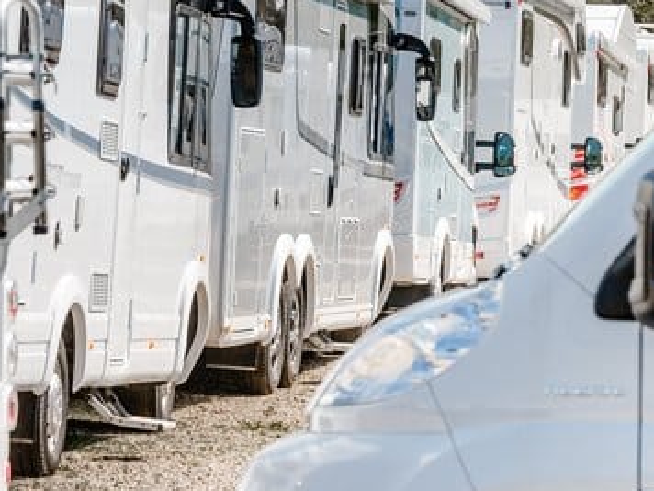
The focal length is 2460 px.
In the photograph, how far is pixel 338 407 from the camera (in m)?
5.32

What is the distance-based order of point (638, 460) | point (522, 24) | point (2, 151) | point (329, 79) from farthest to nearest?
point (522, 24) → point (329, 79) → point (2, 151) → point (638, 460)

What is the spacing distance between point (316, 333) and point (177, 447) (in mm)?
6378

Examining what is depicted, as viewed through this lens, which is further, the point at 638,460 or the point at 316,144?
the point at 316,144

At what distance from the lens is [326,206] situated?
1745 centimetres

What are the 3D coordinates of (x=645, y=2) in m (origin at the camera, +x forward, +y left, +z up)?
(51.42, -6.67, 5.08)

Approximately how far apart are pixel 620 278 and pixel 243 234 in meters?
9.90

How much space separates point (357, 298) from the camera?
18.7m

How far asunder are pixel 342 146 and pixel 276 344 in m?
2.24

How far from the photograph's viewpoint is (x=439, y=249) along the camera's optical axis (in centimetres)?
2127

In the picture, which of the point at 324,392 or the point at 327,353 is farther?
the point at 327,353

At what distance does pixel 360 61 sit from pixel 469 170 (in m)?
4.32

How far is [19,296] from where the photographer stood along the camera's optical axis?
1041 cm

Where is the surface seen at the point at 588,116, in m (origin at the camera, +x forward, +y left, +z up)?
(29.25, -3.12, 1.53)

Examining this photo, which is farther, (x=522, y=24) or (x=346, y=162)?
(x=522, y=24)

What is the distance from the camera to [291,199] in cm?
1628

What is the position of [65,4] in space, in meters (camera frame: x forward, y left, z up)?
(11.06, 1.18, 1.08)

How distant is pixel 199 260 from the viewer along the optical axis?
549 inches

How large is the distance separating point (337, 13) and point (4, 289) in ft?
31.8

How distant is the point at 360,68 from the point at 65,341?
732 cm

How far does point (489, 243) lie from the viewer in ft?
77.5

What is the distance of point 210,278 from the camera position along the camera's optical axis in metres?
14.6

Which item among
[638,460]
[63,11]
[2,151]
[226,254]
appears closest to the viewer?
[638,460]
